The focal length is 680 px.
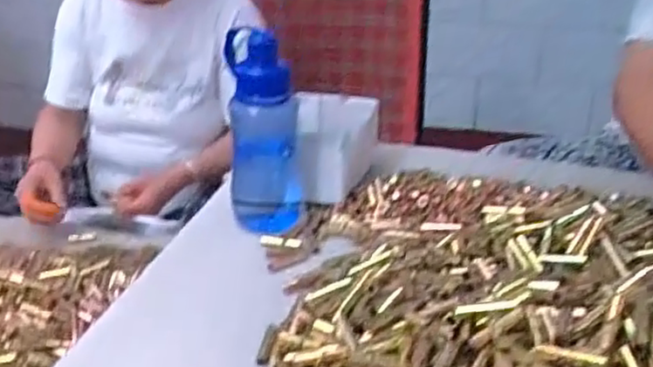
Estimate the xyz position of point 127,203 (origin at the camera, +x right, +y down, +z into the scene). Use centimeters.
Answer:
(-33.6, 3.3, 115.1)

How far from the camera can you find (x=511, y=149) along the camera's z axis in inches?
40.47

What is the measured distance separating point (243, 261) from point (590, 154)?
0.63 m

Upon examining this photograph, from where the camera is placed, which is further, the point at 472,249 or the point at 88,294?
the point at 88,294

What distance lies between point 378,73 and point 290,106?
101.2 centimetres

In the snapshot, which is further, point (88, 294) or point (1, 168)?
point (1, 168)

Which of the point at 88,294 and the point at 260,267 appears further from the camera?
the point at 88,294

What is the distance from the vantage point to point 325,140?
76.2 cm

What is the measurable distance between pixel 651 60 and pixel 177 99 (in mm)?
799

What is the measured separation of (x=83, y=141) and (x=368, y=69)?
2.293ft

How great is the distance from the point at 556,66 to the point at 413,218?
888mm

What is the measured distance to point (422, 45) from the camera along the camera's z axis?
1.62 m

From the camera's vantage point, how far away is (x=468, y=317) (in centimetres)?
48.1

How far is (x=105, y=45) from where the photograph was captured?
126.1 cm

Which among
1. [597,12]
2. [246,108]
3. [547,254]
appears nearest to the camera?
[547,254]

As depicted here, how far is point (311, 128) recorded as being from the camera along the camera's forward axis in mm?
902

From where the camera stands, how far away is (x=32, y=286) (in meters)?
0.91

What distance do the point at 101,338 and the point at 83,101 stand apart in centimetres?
84.6

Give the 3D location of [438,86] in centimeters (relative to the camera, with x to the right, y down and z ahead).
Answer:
(26.9, -23.4, 163.5)

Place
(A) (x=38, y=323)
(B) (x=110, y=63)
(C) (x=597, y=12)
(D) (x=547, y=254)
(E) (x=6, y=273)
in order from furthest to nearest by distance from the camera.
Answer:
(C) (x=597, y=12), (B) (x=110, y=63), (E) (x=6, y=273), (A) (x=38, y=323), (D) (x=547, y=254)

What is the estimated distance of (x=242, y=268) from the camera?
0.68 meters

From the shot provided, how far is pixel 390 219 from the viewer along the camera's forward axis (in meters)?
0.76

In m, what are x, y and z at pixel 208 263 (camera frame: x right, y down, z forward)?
(-0.118, 0.080, 0.679)
